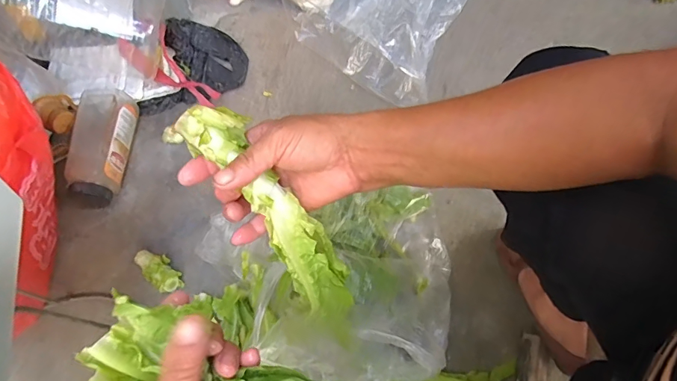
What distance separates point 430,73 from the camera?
773mm

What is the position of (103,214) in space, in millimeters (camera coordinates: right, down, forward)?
(-415, 42, 751)

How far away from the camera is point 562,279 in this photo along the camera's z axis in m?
0.42

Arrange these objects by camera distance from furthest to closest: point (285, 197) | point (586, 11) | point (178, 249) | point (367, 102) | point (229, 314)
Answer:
point (586, 11) → point (367, 102) → point (178, 249) → point (229, 314) → point (285, 197)

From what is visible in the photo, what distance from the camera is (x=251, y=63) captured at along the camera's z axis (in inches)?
32.06

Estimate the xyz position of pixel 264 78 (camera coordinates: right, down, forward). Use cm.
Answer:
(-13.9, -21.3, 80.6)

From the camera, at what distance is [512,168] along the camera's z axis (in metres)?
0.28

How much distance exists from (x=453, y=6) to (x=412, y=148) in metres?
0.64

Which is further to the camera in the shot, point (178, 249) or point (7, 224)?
point (178, 249)

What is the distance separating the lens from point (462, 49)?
80.8cm

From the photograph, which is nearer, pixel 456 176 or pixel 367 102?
pixel 456 176

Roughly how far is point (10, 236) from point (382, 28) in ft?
1.82

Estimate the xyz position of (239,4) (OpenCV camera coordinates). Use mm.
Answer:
(-201, -379, 865)

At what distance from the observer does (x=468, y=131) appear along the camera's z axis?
27.5cm

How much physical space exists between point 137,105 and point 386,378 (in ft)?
2.16

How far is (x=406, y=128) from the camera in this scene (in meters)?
0.29

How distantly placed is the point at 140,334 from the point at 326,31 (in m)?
0.69

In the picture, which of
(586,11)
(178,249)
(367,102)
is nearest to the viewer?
(178,249)

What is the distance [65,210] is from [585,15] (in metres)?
1.08

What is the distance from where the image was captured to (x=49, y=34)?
0.83 metres

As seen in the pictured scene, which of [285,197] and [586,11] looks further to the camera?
[586,11]

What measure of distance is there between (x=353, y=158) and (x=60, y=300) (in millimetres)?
627

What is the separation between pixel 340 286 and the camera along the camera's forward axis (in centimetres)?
38.8
